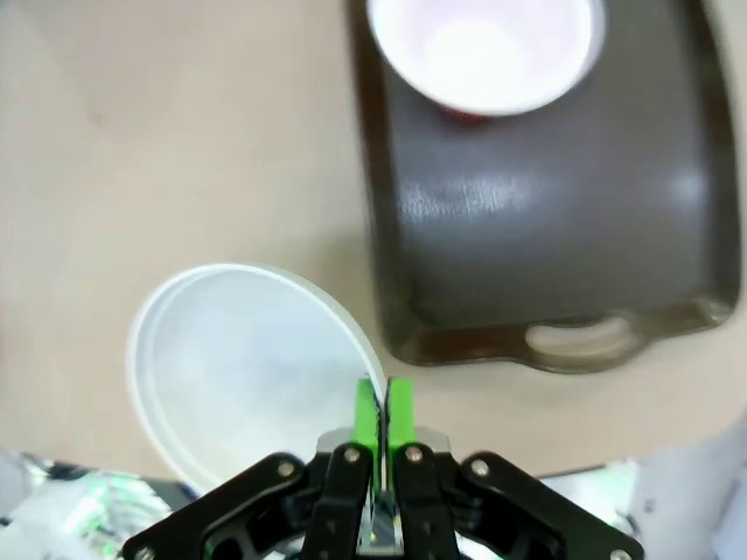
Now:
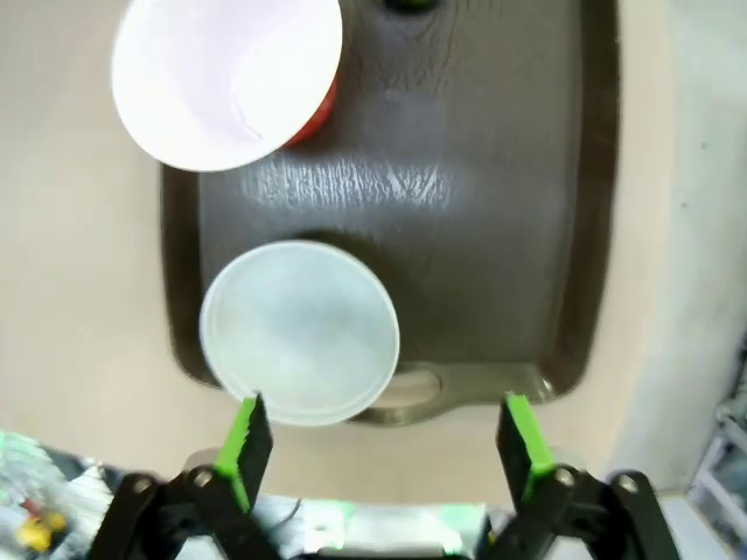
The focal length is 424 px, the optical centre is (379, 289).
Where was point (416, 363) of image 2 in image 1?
[603, 311]
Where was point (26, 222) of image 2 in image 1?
[172, 233]
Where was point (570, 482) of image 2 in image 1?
on the gripper
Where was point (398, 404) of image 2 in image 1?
[604, 349]
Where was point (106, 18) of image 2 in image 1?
[251, 18]
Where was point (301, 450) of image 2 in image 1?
[503, 424]
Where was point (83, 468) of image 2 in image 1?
hidden
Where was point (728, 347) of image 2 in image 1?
out of view
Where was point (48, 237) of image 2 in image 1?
[204, 245]
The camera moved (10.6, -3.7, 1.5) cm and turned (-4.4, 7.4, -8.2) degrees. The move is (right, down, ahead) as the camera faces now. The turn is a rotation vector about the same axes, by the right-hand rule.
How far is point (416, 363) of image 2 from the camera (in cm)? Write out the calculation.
Same point in image 1: (603, 311)
Lens distortion: too large to triangulate
Estimated depth ~ 29.5 cm
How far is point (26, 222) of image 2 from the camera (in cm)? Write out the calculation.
Same point in image 1: (172, 233)
Lens distortion: too large to triangulate
Estimated depth ~ 27.0 cm
